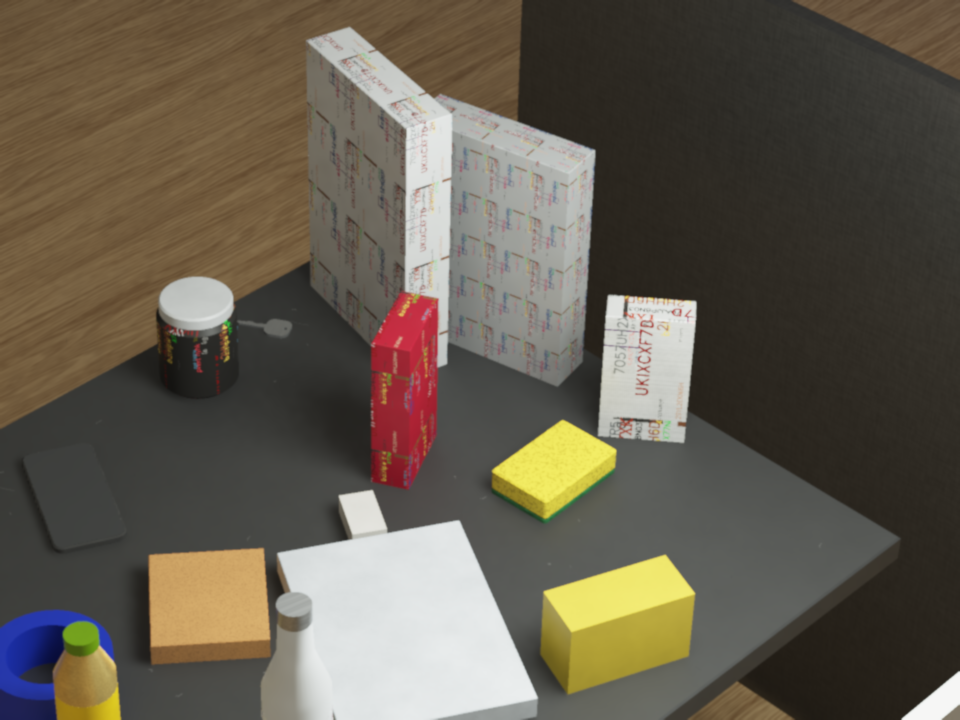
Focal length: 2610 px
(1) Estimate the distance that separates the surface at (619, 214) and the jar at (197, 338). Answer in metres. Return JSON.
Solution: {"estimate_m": 0.61}
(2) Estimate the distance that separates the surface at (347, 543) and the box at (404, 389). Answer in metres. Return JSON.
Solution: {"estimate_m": 0.16}
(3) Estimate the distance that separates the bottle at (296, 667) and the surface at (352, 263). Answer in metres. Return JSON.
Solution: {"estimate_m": 0.70}
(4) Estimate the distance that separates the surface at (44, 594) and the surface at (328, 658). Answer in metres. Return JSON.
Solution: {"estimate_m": 0.29}
